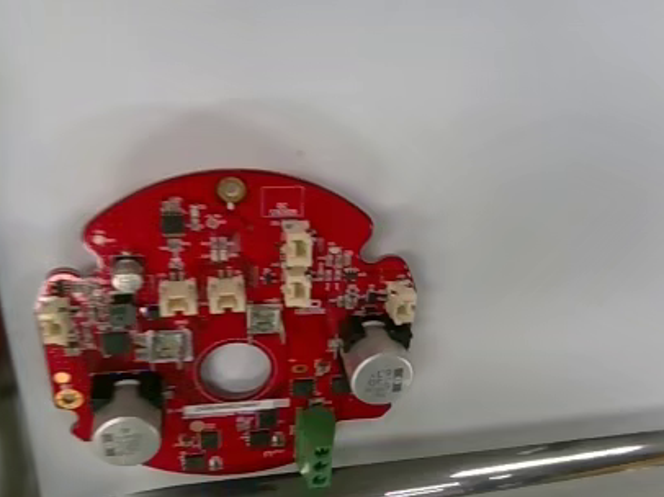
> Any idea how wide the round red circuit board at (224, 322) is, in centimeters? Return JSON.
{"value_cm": 8.9}
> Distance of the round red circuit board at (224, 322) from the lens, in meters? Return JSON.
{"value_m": 0.158}
